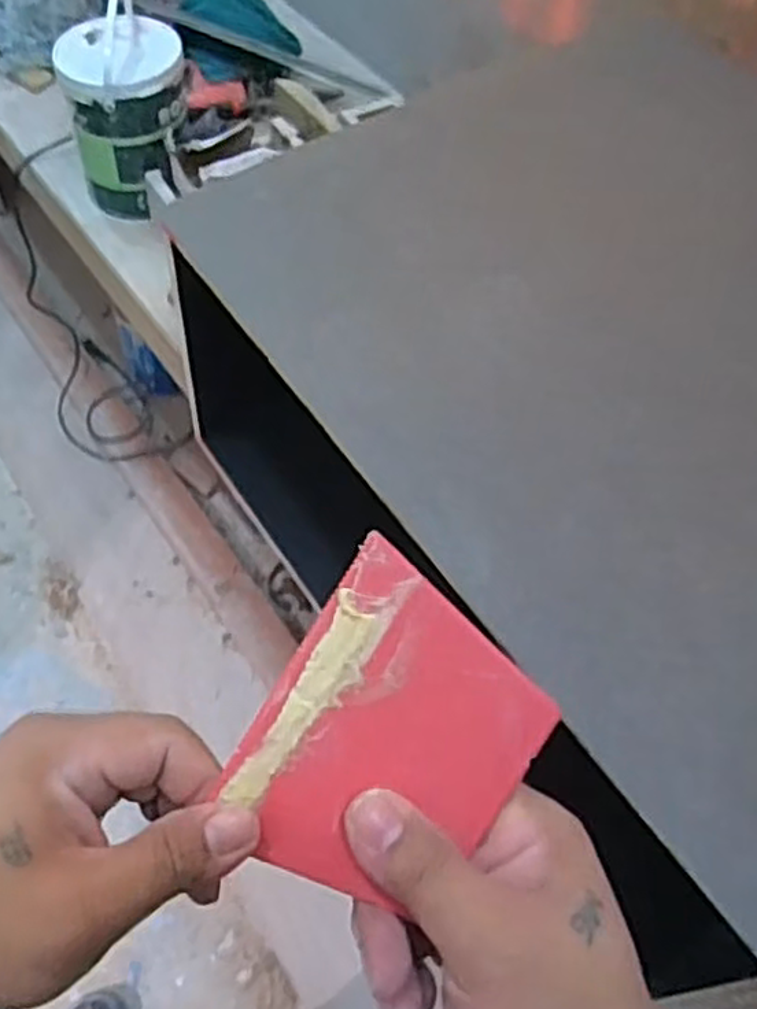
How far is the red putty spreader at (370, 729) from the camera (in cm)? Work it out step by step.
Edges: (446, 597), (273, 866)
Physical span: about 10.7 cm
Span in pixels = sqrt((446 - 273)^2 + (866 - 597)^2) = 320 px
Focal length: about 890 px
Depth = focal length * physical span / span in pixels = 890 * 10.7 / 320 = 29.8 cm
